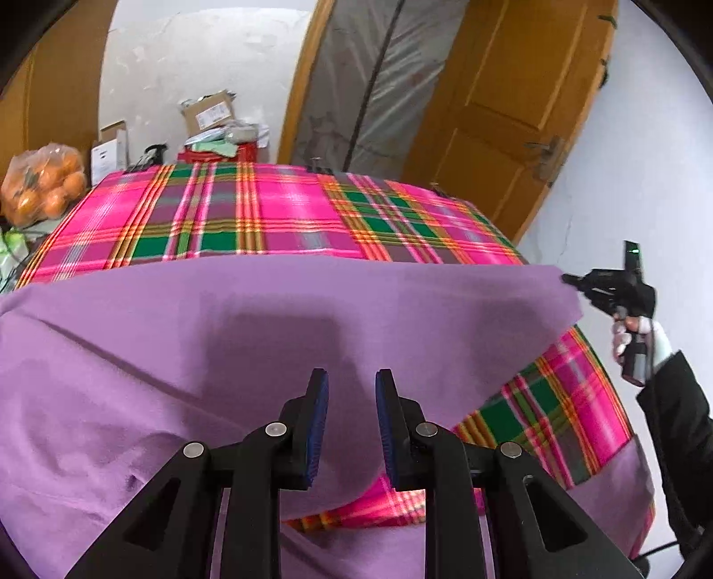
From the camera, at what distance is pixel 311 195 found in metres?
0.358

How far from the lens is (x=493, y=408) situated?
19.5cm

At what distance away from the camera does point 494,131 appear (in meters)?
0.882

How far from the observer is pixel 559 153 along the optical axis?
2.016 ft

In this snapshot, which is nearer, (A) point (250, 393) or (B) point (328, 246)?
(A) point (250, 393)

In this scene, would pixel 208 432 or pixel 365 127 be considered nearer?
pixel 208 432

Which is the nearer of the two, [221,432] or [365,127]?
[221,432]

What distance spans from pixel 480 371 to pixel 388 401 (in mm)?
152

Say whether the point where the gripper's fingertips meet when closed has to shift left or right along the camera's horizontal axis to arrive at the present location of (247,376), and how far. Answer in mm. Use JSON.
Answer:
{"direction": "left", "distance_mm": 65}

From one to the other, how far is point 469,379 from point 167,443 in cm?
21.5

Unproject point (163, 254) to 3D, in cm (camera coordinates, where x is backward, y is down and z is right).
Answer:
(-21.2, -4.9, -18.1)

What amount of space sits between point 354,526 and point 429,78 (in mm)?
1899

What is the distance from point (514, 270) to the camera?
34.4 centimetres

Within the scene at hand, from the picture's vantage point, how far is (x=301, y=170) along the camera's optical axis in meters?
0.420

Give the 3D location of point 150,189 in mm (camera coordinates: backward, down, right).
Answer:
(-283, -165, -288)

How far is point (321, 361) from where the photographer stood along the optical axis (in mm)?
178

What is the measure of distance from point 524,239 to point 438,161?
2.074ft

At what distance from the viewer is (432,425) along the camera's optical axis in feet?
0.259

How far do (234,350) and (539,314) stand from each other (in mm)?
341

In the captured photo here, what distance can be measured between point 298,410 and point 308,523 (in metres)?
0.083

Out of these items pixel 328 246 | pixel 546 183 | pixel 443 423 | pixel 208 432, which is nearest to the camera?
pixel 208 432

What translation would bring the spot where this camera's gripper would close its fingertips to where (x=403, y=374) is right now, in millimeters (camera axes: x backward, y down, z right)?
(-58, 13, 35)

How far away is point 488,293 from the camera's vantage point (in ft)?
0.924

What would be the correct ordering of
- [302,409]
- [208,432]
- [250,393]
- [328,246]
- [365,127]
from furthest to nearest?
[365,127] → [328,246] → [250,393] → [208,432] → [302,409]

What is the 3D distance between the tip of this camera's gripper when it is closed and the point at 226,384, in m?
0.080

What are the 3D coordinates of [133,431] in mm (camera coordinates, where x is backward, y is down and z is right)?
(-104, 70, -123)

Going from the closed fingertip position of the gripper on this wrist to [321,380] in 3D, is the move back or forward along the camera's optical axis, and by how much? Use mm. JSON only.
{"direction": "back", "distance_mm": 24}
